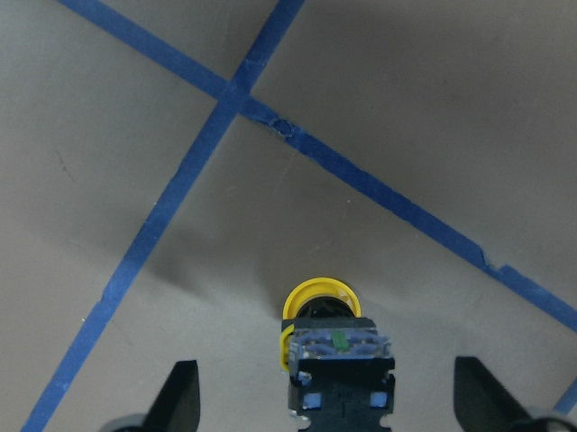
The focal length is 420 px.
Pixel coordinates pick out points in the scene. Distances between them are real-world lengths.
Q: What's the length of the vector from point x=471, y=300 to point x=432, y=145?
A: about 8.3 cm
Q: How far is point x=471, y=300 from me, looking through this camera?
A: about 21.6 cm
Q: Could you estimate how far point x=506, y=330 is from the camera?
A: about 21.9 cm
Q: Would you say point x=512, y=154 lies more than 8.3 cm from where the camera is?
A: yes
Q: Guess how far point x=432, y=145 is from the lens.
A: about 20.3 cm
